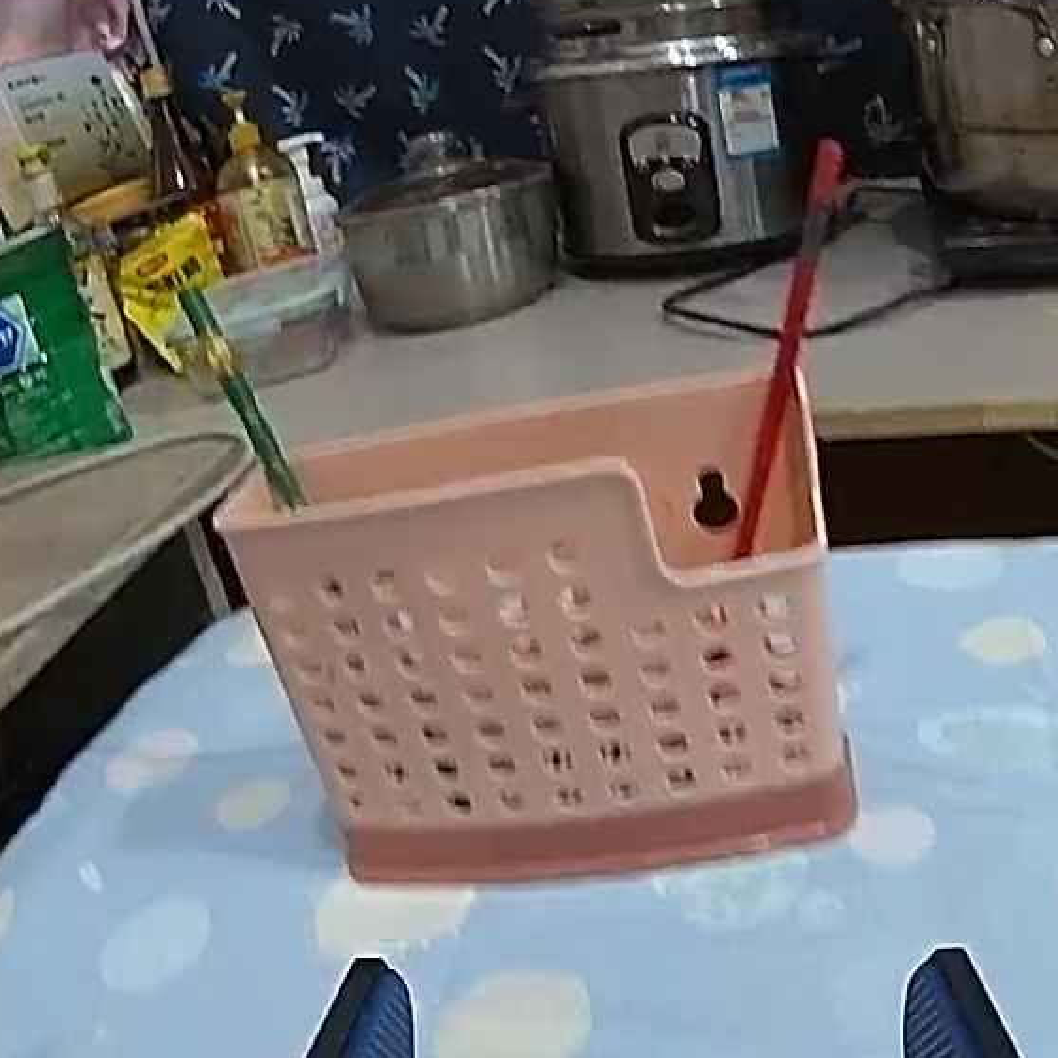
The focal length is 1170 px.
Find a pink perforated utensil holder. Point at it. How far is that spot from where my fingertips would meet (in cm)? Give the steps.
Where the fingertips would meet: at (668, 1020), depth ≈ 12.9 cm
Pink perforated utensil holder: at (562, 659), depth ≈ 35.8 cm
Ahead = object depth - fingertip depth = 35.8 - 12.9 = 22.9 cm
Right of the fingertips ≈ -3.0 cm
Down from the fingertips ≈ -4.8 cm
Distance = sqrt(ahead^2 + right^2 + down^2) = sqrt(22.9^2 + (-3.0)^2 + (-4.8)^2) = 23.6 cm
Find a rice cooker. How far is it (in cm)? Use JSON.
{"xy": [681, 140], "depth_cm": 84.0}
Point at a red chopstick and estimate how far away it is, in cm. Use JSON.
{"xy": [785, 357], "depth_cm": 36.1}
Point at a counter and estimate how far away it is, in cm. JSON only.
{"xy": [1030, 357], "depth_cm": 66.7}
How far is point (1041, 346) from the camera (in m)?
0.676
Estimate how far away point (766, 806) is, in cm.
39.0
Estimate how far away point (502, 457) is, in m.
0.388
